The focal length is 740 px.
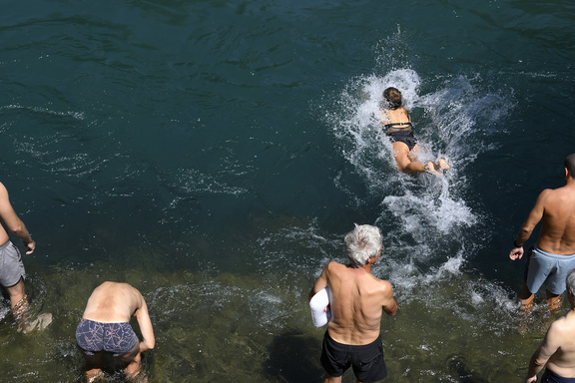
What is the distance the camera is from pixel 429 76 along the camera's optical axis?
36.8 ft

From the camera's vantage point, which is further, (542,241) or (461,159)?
(461,159)

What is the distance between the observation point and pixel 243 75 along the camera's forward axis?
11.7m

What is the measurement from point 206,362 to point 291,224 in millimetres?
2550

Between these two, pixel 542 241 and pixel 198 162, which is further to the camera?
pixel 198 162

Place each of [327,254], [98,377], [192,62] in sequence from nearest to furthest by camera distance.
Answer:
1. [98,377]
2. [327,254]
3. [192,62]

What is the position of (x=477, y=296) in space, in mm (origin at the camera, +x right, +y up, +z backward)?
(2006, -1109, -7780)

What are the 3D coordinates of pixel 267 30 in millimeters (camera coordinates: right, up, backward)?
(-349, 2765, -12579)

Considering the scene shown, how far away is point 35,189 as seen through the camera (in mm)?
9662

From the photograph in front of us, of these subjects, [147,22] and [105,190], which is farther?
[147,22]

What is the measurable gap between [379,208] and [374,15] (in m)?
4.92

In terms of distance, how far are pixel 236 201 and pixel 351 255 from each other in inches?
170

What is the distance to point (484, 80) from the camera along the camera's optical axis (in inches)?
440

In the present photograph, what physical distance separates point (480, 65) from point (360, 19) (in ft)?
7.71

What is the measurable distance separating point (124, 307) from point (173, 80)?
6.15m

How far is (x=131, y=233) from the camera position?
8.93 meters

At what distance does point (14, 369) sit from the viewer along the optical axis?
682 cm

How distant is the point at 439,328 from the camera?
7331mm

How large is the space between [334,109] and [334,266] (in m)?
5.83

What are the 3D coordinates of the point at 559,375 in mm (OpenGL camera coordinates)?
(1974, -1335, -5361)

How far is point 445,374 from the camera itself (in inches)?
267

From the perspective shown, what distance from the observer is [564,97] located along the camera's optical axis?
10959 millimetres

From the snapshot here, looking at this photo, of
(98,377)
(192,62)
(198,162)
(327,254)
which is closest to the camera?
(98,377)
